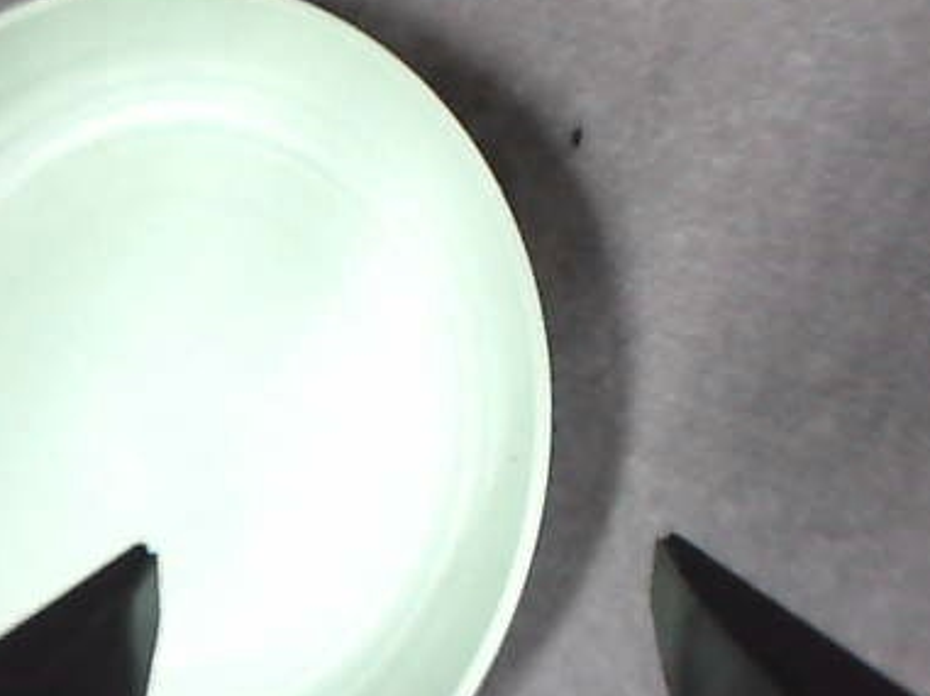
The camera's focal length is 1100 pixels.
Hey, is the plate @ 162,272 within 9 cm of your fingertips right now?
No.
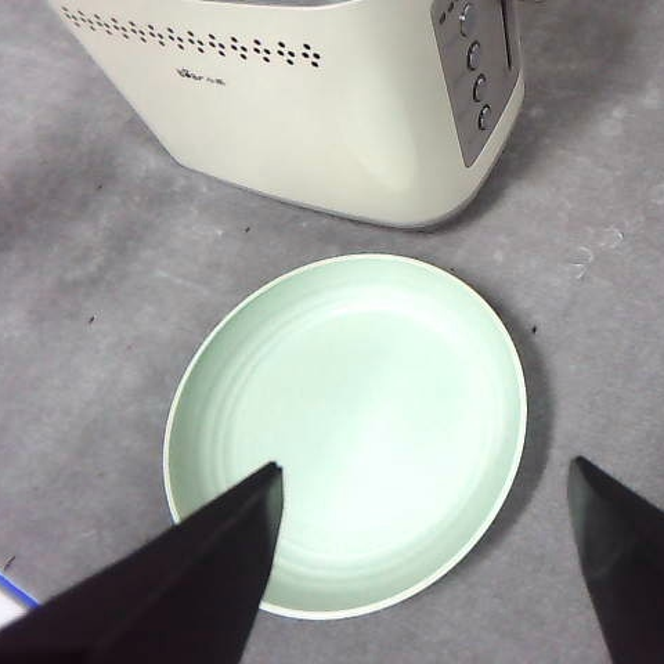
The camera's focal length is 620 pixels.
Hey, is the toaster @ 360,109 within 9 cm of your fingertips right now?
No.
